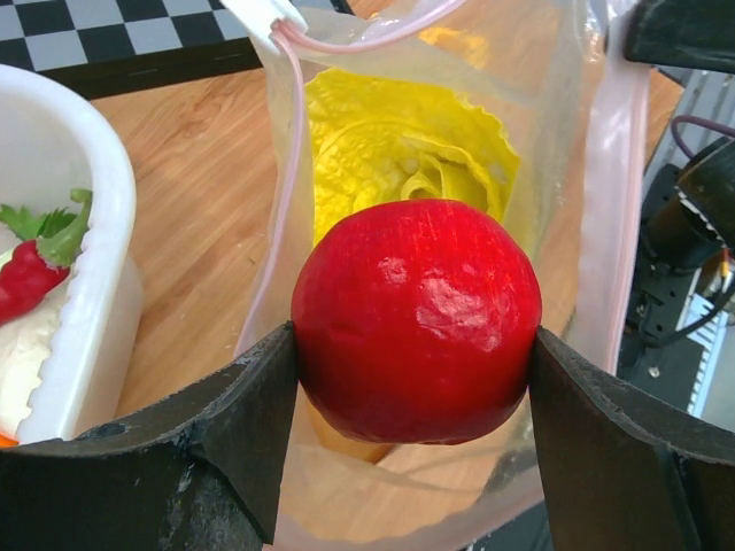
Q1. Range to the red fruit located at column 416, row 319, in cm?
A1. 11.7 cm

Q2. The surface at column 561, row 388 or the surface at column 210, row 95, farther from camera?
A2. The surface at column 210, row 95

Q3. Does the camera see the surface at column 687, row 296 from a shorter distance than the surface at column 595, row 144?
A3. No

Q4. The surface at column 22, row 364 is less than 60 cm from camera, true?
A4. Yes

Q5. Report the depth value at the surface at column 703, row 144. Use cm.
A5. 51.5 cm

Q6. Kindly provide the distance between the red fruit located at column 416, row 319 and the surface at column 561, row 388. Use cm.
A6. 3.6 cm

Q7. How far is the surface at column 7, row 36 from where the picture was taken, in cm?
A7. 41.2 cm

